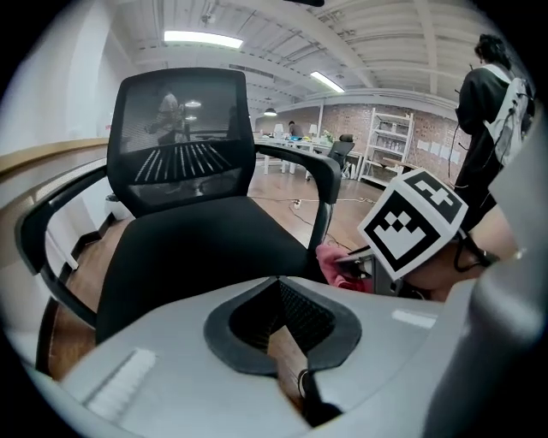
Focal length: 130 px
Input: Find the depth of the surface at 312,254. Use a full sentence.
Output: Looking through the camera, the surface at 312,254 is about 11.6 inches away.
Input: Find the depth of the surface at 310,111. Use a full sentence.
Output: Looking through the camera, the surface at 310,111 is about 168.1 inches away.
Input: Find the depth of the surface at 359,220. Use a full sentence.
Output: Looking through the camera, the surface at 359,220 is about 53.3 inches away.
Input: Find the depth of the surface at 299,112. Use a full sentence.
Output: Looking through the camera, the surface at 299,112 is about 181.2 inches away.
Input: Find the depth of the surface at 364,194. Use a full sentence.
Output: Looking through the camera, the surface at 364,194 is about 86.6 inches away.
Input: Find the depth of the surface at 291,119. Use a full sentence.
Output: Looking through the camera, the surface at 291,119 is about 189.5 inches away.
